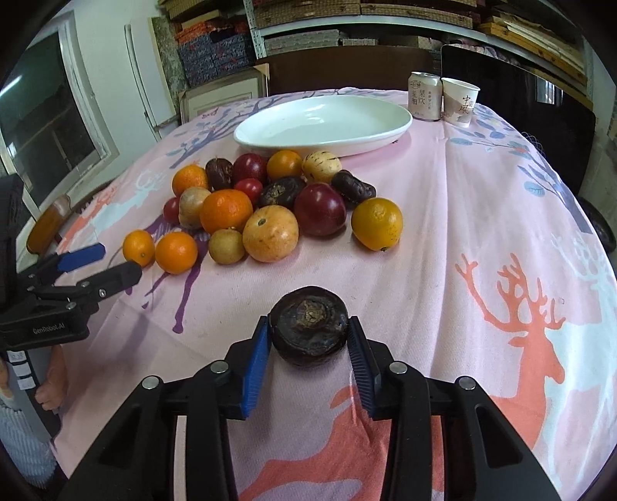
The picture puts the paper cup at pixel x=461, y=102 at a depth of 27.1 cm.
The estimated distance from the tablecloth at pixel x=463, y=239 to the oval dish at pixel x=324, y=123 is 29.1 cm.
The front-to-back separation from the can at pixel x=424, y=96 back to point x=339, y=92 is 17.9 cm.
In camera coordinates, point x=143, y=224 has a depth of 24.7 cm.
From where the picture was taken, the tablecloth at pixel x=463, y=239 is about 15.8 cm away.
